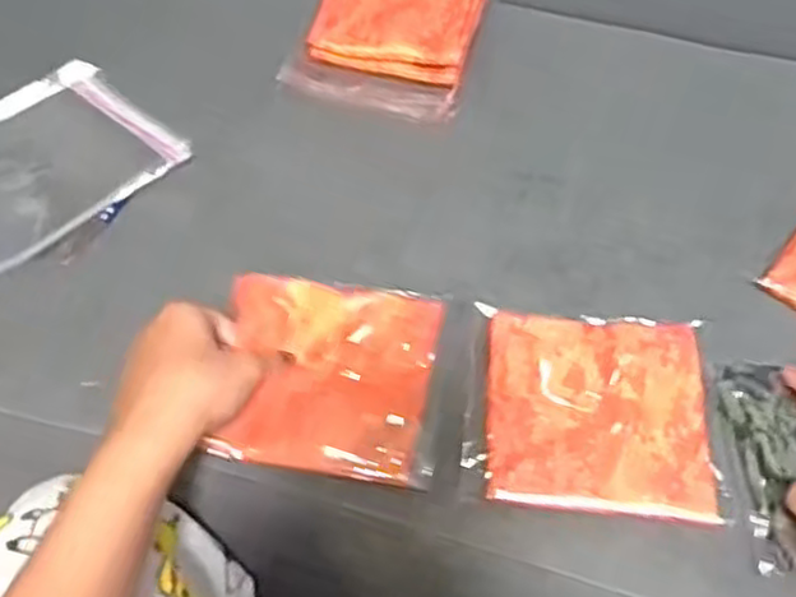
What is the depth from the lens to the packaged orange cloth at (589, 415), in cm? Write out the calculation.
Edge pixels: (484, 415), (706, 415)
Physical size parallel to the image plane ≈ 12.8 cm
Apparent size = 706 − 484 = 222 px
Focal length ≈ 830 px
Depth = focal length × physical size / apparent size = 830 × 12.8 / 222 = 47.9 cm
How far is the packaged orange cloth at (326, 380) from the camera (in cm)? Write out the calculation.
Edge pixels: (205, 438), (431, 475)
Physical size parallel to the image plane ≈ 13.4 cm
Apparent size = √((431 − 205)² + (475 − 438)²) = 229 px
Depth = focal length × physical size / apparent size = 830 × 13.4 / 229 = 48.6 cm
